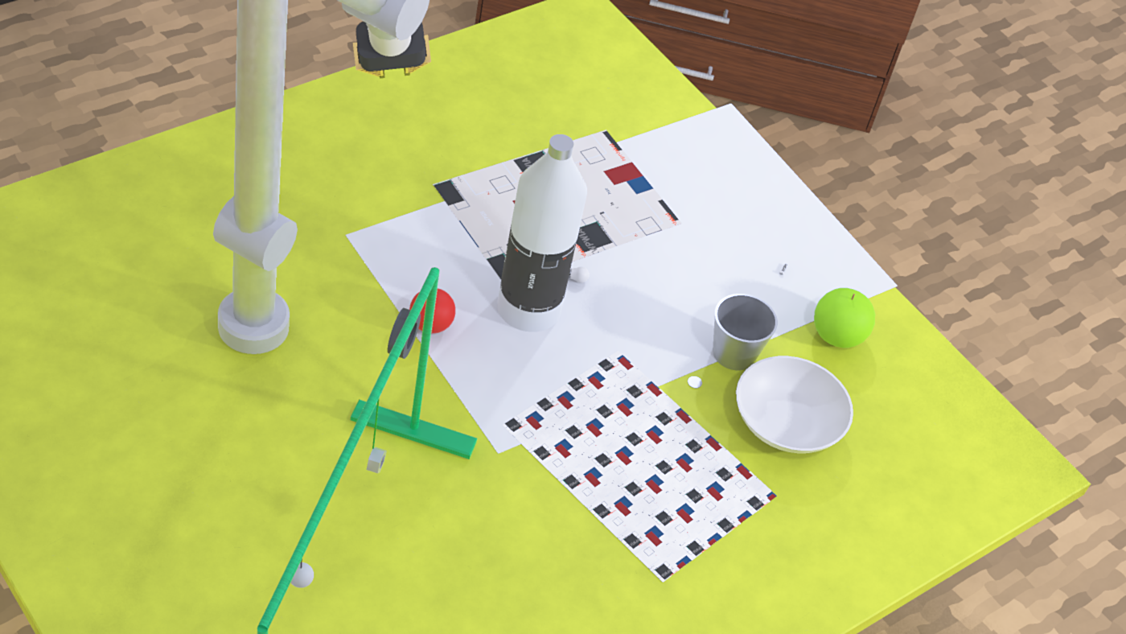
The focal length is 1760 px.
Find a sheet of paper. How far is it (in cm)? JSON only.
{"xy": [640, 464], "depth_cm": 225.9}
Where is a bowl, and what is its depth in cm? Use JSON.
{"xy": [794, 404], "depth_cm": 235.8}
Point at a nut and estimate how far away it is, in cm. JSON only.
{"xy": [376, 460], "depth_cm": 197.2}
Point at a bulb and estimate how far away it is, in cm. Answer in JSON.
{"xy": [579, 274], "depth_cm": 243.3}
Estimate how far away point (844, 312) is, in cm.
238.7
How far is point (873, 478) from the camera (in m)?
2.301
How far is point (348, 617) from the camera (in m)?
2.055
